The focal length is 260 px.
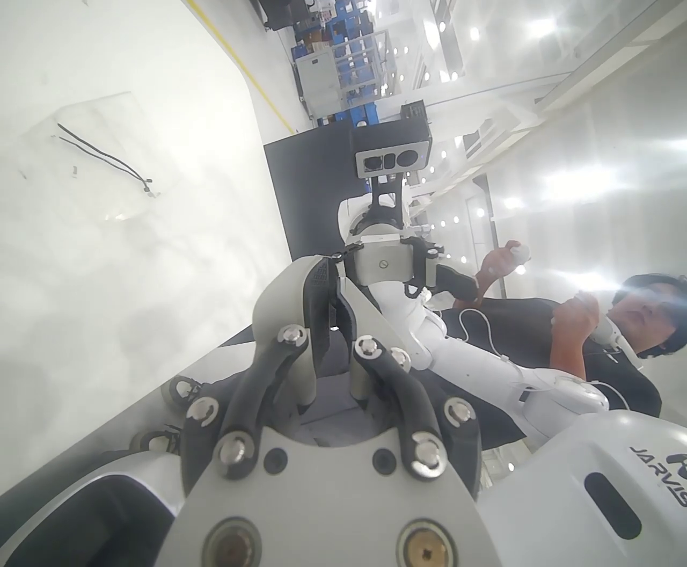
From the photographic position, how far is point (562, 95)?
11.506ft

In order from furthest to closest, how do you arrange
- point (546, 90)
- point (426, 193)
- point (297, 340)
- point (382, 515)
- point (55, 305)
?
point (426, 193), point (546, 90), point (55, 305), point (297, 340), point (382, 515)

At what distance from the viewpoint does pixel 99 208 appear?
8.91 inches

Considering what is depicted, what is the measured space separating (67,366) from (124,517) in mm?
557

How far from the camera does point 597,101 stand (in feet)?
10.537

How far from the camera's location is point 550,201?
4.209m

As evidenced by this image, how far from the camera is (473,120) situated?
4.953 m

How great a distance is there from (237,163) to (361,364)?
1.842 ft

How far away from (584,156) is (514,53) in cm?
197.3

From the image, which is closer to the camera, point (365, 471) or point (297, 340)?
point (365, 471)

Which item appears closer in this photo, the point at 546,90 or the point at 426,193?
the point at 546,90

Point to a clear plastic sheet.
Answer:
(107, 119)

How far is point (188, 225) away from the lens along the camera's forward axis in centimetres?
34.6

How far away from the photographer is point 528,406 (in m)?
0.444

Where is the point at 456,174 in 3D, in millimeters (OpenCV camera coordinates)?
(2865, -2542, 5895)

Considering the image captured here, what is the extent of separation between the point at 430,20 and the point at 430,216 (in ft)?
12.953

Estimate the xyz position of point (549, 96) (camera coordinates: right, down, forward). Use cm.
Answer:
(341.7, -294.4, 374.2)

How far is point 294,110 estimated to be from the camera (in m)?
4.172
